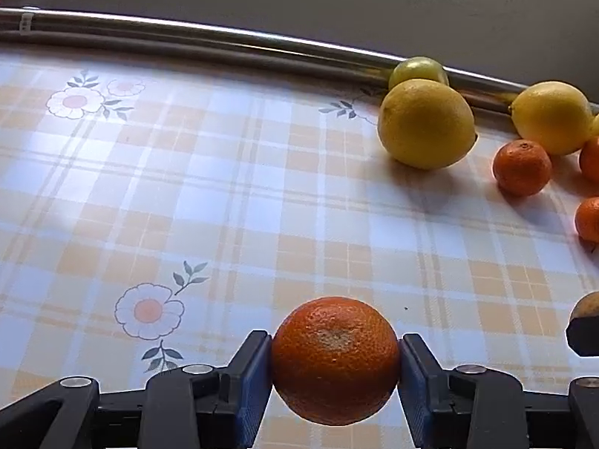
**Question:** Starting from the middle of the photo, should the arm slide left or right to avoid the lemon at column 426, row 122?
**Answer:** left

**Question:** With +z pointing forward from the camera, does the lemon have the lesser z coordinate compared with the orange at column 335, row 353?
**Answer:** no

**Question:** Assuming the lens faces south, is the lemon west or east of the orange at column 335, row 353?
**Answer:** west

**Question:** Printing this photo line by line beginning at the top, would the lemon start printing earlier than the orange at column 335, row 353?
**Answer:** yes

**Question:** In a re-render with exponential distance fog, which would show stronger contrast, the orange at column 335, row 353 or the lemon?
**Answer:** the orange

